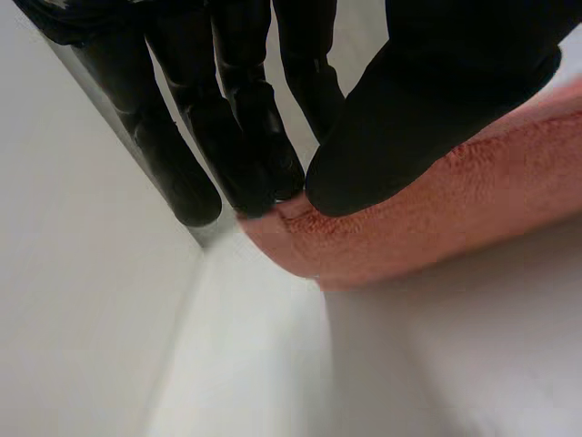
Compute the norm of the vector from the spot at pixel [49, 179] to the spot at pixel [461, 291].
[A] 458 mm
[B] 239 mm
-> [A]
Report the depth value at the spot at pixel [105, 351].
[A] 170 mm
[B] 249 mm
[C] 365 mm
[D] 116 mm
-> [C]
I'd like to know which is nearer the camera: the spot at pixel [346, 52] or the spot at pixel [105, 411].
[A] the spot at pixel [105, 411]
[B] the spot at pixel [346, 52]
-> [A]
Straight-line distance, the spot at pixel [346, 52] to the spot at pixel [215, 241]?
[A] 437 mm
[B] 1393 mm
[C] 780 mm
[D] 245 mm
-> [A]
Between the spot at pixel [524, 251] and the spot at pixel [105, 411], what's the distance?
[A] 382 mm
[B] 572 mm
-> [A]
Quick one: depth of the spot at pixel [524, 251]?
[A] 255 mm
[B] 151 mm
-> [A]
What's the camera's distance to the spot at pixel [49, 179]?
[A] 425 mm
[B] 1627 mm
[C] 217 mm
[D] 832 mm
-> [A]
